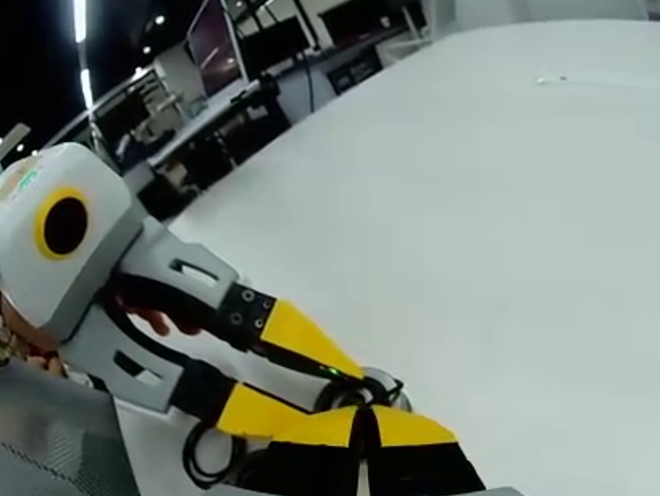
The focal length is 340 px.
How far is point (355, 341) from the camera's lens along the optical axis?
0.183 m

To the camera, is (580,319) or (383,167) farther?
(383,167)

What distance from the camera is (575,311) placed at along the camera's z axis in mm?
129

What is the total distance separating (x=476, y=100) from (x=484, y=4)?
6.482 ft

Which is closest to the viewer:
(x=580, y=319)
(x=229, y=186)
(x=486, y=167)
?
(x=580, y=319)

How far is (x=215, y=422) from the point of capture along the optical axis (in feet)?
0.372

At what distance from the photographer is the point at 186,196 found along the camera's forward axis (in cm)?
351.2

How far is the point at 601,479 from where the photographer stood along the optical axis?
7.2 centimetres

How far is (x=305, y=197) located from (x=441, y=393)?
259 mm

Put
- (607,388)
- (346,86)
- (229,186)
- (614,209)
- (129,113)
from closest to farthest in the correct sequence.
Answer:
(607,388) < (614,209) < (229,186) < (346,86) < (129,113)

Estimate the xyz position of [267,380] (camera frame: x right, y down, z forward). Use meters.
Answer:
(-0.038, 0.078, 0.190)

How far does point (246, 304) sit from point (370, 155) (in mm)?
269

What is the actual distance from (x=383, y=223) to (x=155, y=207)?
3690 millimetres

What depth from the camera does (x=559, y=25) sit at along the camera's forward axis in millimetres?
575

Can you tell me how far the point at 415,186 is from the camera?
0.907 ft

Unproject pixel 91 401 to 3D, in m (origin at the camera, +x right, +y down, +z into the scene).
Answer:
(-0.224, 0.140, 0.234)

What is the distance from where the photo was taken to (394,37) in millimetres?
2036

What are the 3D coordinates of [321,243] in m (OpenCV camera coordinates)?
(-0.007, -0.004, 0.276)

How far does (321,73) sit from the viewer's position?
1933 mm

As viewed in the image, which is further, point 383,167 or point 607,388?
point 383,167

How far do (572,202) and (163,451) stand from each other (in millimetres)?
313

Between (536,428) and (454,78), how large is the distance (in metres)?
0.529

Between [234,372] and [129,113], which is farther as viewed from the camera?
[129,113]
